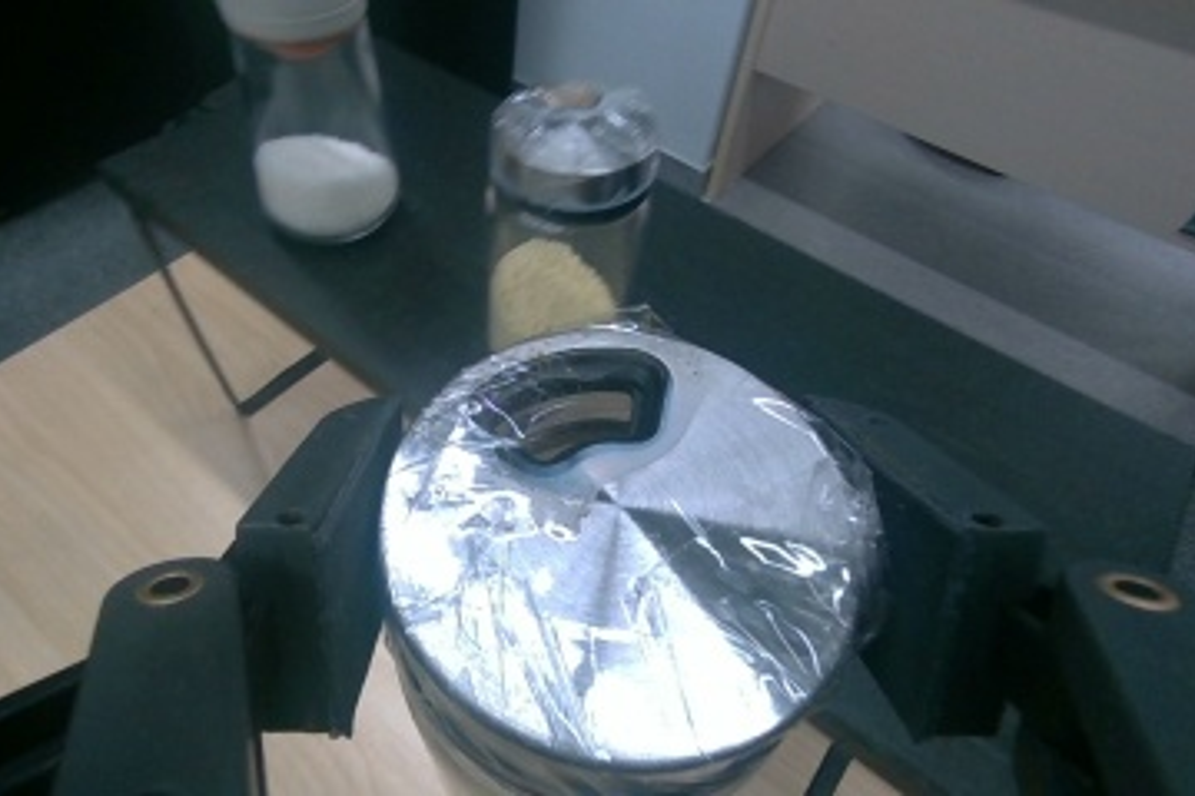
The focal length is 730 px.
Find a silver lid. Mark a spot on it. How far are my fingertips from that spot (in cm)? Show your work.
Where the fingertips would meet: at (594, 441), depth ~ 11.2 cm
Silver lid: at (632, 542), depth ~ 7.9 cm
Forward = object depth - fingertip depth = 7.9 - 11.2 = -3.3 cm
Right of the fingertips ~ 0.2 cm
Down from the fingertips ~ 0.9 cm
Distance = sqrt(forward**2 + right**2 + down**2) = sqrt((-3.3)**2 + 0.2**2 + 0.9**2) = 3.4 cm
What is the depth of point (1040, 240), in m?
1.800
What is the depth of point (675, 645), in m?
0.073
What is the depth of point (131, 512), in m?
0.577
